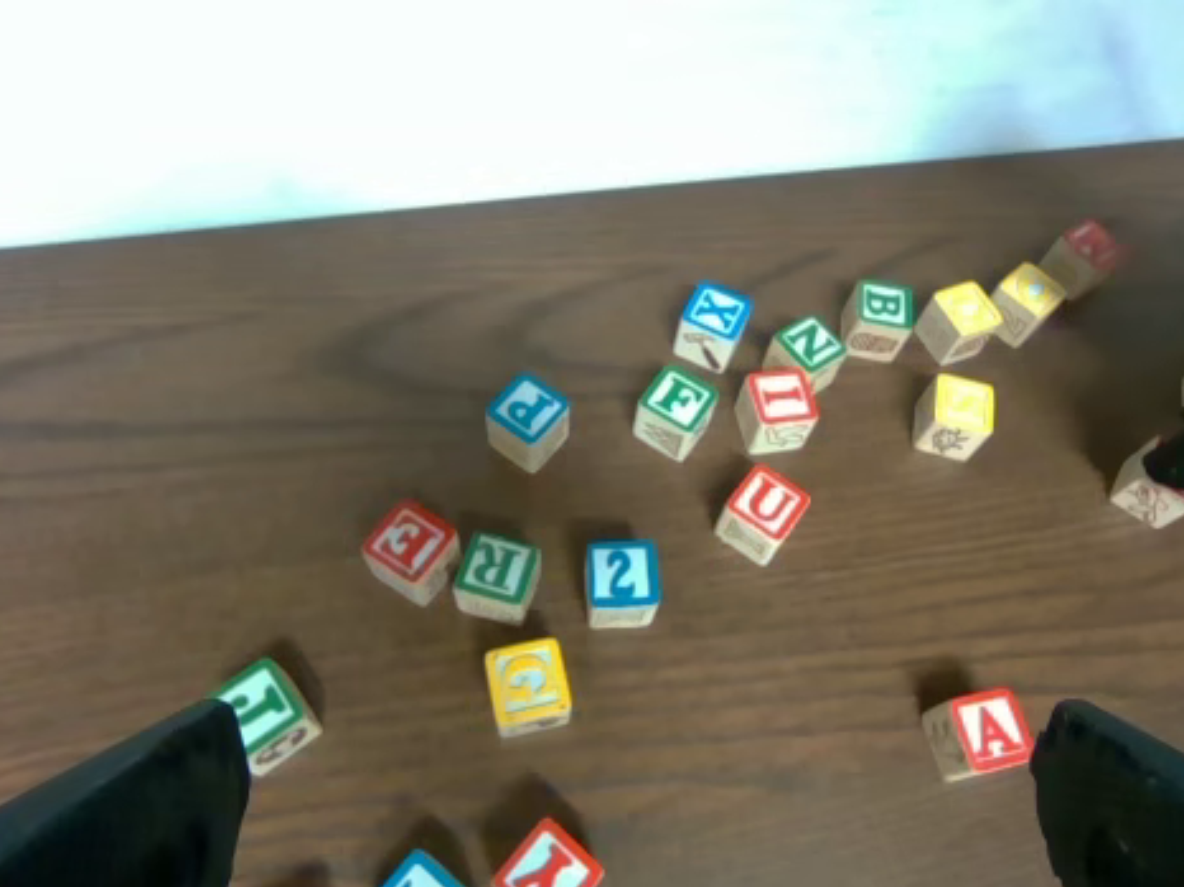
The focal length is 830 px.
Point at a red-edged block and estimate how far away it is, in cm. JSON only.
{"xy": [410, 547], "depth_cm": 35.1}
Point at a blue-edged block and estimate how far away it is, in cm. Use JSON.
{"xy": [428, 878], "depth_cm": 29.2}
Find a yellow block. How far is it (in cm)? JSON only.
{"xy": [964, 407], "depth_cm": 41.3}
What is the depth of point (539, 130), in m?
0.457
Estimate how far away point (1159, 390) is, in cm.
47.3
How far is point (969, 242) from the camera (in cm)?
51.3
